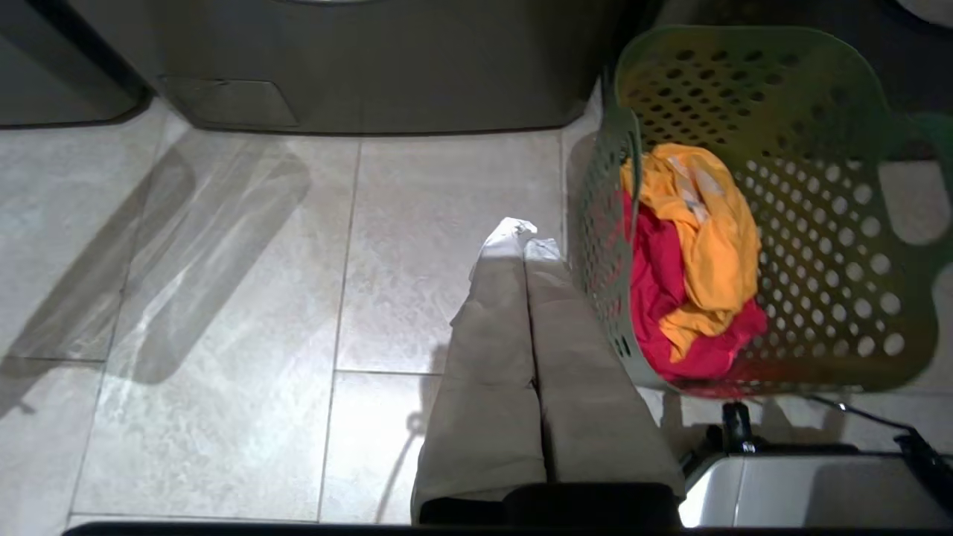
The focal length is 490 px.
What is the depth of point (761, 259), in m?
0.657
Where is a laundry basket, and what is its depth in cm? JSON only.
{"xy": [762, 94], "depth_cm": 59.4}
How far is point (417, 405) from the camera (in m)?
0.695
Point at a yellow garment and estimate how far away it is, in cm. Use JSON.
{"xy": [689, 192], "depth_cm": 63.2}
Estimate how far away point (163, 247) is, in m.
0.753
